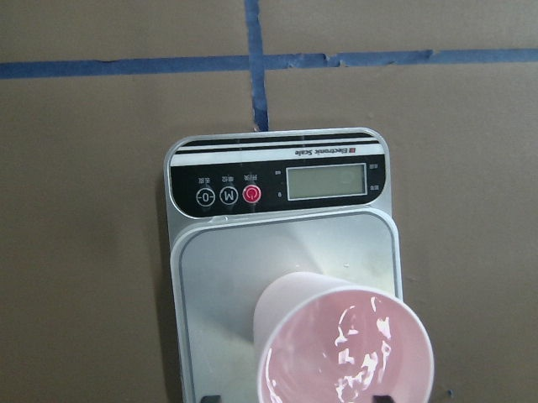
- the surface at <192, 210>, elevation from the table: 0.8 inches
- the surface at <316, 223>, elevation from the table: 1.4 inches
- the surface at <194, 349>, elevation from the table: 1.4 inches
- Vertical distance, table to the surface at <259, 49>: 0.0 inches
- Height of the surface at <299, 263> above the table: 1.4 inches
